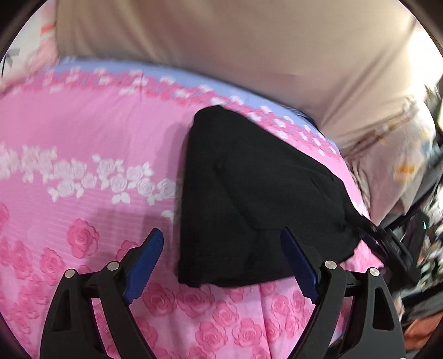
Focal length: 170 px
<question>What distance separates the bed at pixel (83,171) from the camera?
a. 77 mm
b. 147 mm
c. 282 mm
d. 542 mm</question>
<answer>b</answer>
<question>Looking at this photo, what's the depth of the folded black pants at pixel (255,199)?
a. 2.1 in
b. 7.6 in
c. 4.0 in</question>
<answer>b</answer>
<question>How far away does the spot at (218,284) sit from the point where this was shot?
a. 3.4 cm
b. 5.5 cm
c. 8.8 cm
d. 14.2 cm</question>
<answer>d</answer>
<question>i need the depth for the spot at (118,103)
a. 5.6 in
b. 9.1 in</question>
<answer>b</answer>
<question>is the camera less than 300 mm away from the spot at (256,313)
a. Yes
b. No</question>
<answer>a</answer>
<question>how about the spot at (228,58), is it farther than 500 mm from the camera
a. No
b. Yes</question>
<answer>a</answer>
